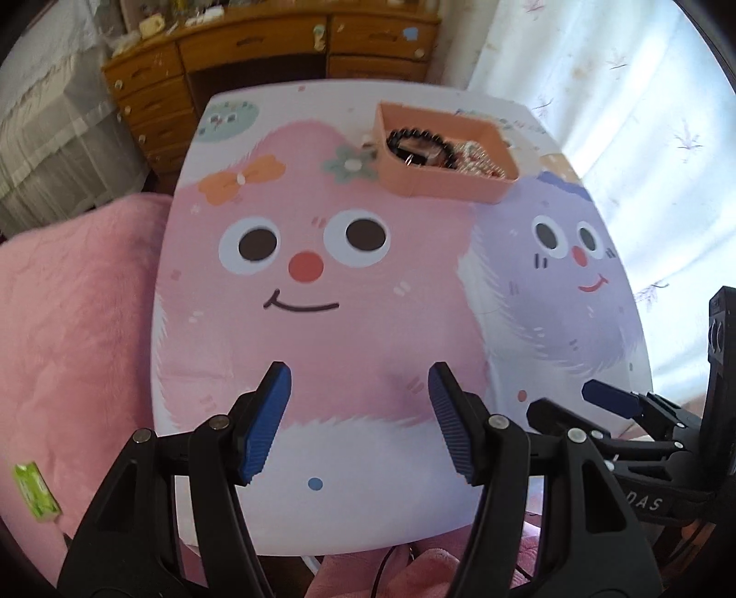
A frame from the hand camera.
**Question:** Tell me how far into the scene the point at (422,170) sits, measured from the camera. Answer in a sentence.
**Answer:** The distance from the camera to the point at (422,170) is 27.5 centimetres.

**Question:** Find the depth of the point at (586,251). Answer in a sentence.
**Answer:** From where the picture was taken, the point at (586,251) is about 32.2 centimetres away.

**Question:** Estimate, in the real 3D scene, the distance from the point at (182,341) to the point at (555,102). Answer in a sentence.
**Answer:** As the crow flies, the point at (182,341) to the point at (555,102) is 73.3 centimetres.

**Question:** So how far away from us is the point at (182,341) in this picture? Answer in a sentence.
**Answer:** The point at (182,341) has a depth from the camera of 23.3 centimetres.

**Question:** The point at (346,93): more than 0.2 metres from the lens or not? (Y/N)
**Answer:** Y.

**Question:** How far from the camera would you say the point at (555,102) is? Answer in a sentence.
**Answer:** The depth of the point at (555,102) is 37.9 centimetres.

